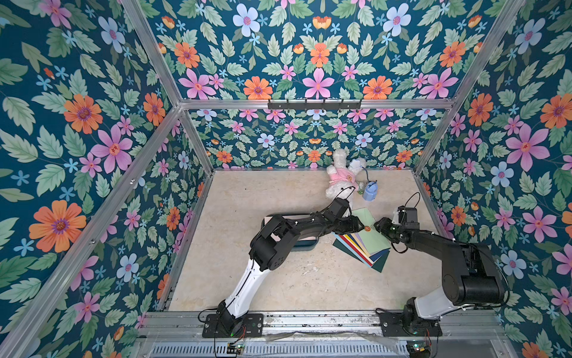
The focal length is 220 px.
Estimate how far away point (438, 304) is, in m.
0.554
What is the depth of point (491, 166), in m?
0.793
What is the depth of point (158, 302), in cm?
84.8
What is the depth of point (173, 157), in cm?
95.2
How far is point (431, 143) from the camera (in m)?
1.097
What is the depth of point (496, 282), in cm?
45.6
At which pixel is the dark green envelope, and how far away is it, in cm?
(379, 266), 88.7 cm
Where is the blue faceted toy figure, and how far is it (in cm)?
(371, 187), 103.4 cm
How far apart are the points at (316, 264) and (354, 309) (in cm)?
21.0
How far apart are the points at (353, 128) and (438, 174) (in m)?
0.486
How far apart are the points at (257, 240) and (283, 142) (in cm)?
65.6
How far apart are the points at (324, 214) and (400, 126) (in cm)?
61.3
